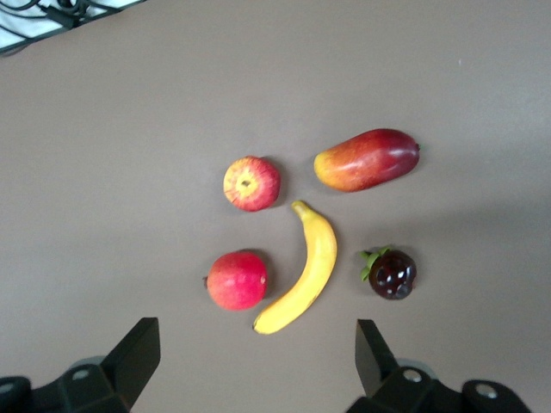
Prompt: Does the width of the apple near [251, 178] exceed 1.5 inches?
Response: Yes.

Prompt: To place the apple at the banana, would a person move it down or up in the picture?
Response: Down.

